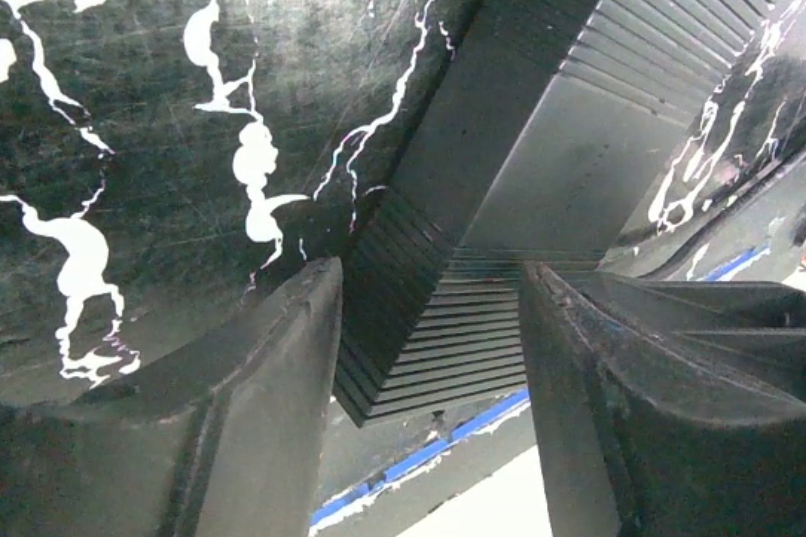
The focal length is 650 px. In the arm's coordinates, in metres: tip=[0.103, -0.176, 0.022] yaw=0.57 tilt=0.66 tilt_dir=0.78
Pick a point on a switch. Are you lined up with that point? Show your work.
Switch: at (592, 131)
Going straight down, the gripper lands at: (427, 271)
Gap right in the picture ~ 0.036 m
Gap up in the picture ~ 0.032 m
Picture right, in the arm's axes = (cos(yaw), sin(yaw)) = (cos(0.57), sin(0.57)) = (0.842, 0.540)
Picture up, in the arm's axes = (-sin(yaw), cos(yaw)) = (-0.540, 0.842)
Move = gap right * picture right + gap up * picture up = 0.036 * (0.842, 0.540) + 0.032 * (-0.540, 0.842) = (0.013, 0.046) m
Target = tip + move = (0.103, -0.176) + (0.013, 0.046) = (0.116, -0.130) m
Length of the move = sqrt(0.013**2 + 0.046**2) = 0.048 m
Lined up (within 0.02 m)? 0.048 >= 0.02, so no
